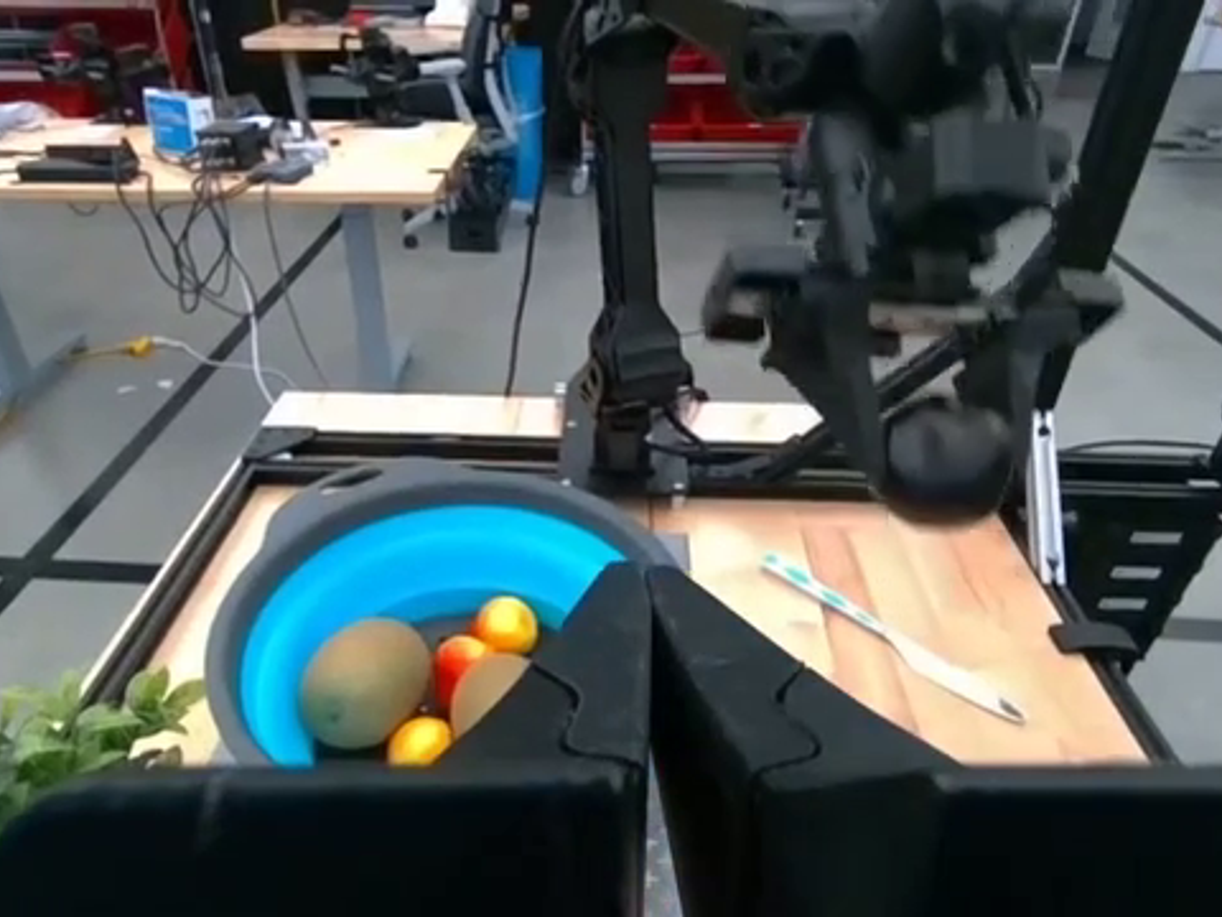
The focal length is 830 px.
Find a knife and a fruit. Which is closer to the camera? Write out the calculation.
Knife: at (955, 678), depth ≈ 62.1 cm
Fruit: at (367, 673), depth ≈ 35.7 cm
Compare the depths: 35.7 < 62.1
Closer: fruit
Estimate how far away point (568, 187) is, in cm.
430.6
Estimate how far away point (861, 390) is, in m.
0.346
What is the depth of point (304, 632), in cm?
38.2
